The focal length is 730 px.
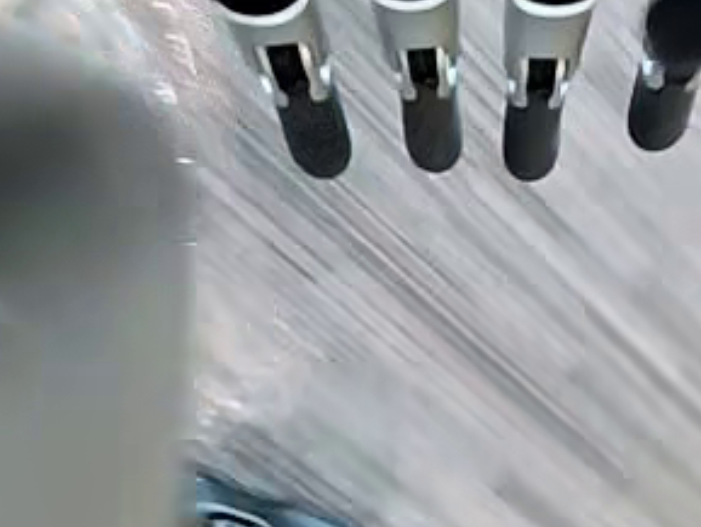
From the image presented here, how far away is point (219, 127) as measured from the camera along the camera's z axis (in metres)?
0.551

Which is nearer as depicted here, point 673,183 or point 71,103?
point 71,103

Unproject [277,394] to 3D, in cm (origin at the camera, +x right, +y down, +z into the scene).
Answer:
(-5.4, 10.2, 58.0)

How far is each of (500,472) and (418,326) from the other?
0.148 metres

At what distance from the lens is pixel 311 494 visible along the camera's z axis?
0.595 m

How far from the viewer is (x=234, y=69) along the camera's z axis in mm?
546

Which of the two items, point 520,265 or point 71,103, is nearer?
point 71,103

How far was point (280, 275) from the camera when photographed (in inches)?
22.56

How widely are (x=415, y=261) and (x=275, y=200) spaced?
0.119m

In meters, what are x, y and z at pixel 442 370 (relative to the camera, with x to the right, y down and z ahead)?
(0.076, 0.088, 0.596)

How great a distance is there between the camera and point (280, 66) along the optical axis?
0.467ft

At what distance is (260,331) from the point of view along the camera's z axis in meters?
0.575

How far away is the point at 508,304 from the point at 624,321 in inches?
4.36

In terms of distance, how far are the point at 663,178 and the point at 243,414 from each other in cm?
39.7

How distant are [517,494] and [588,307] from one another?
0.172 m

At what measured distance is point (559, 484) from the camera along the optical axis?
62.2cm

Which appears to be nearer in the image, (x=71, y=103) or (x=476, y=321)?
(x=71, y=103)

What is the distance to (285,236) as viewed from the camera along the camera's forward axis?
57.0 centimetres

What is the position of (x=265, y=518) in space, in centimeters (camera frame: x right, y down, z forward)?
(-6.3, 19.4, 57.2)

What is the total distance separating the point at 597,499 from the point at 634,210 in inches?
10.16

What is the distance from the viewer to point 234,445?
22.89 inches
